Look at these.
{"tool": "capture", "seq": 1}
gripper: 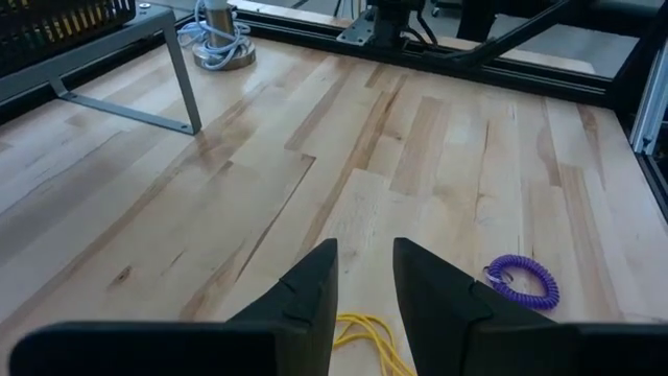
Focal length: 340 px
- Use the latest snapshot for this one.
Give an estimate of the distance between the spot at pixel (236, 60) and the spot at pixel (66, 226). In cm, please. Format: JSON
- {"result_cm": 33.5}
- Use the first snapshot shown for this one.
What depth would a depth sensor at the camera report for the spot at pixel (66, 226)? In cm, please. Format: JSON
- {"result_cm": 29.5}
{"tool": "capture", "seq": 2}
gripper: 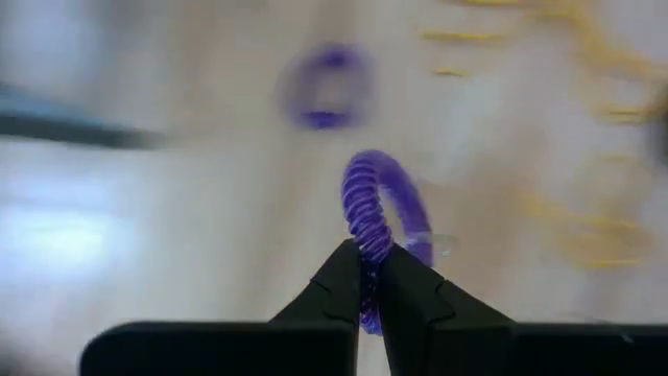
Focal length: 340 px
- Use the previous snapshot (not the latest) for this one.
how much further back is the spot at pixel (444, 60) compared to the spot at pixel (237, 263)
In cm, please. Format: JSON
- {"result_cm": 26.4}
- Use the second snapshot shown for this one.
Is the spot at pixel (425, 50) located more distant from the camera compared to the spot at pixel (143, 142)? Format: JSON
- {"result": false}
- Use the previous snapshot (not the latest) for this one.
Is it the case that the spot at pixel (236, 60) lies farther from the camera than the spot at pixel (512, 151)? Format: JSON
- {"result": true}
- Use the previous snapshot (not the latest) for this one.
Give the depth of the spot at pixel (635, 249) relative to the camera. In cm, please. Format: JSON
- {"result_cm": 30.7}
